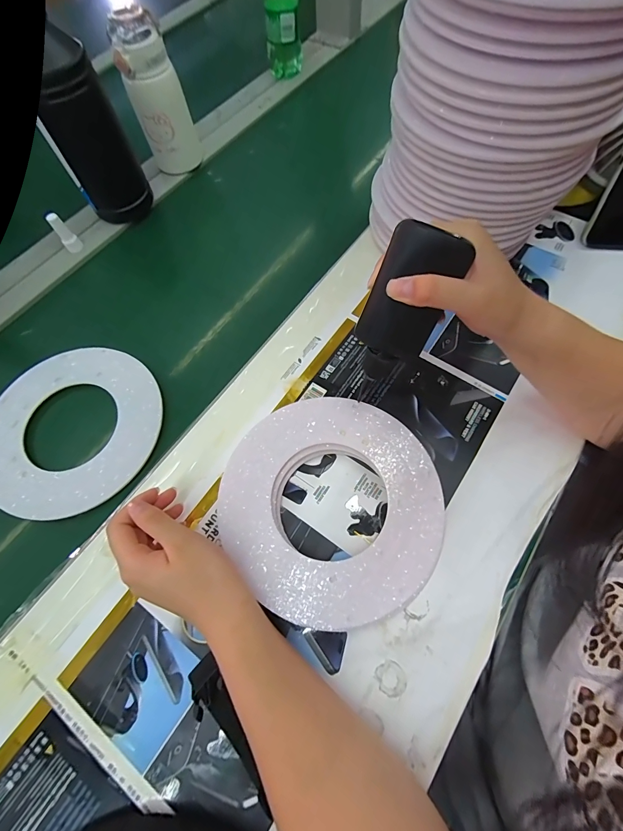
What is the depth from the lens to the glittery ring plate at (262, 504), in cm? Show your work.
Opposite edges: (330, 397), (330, 631)
Physical size across the view ≈ 21.4 cm
Size in pixels = 631 − 397 = 234 px
Focal length ≈ 350 px
Depth = focal length × physical size ÷ size in pixels = 350 × 21.4 ÷ 234 = 32.0 cm
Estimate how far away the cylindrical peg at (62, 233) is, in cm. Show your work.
Opposite edges: (47, 214), (79, 252)
Physical size across the view ≈ 6.8 cm
Size in pixels = √((79 − 47)² + (252 − 214)²) = 50 px
Depth = focal length × physical size ÷ size in pixels = 350 × 6.8 ÷ 50 = 47.6 cm
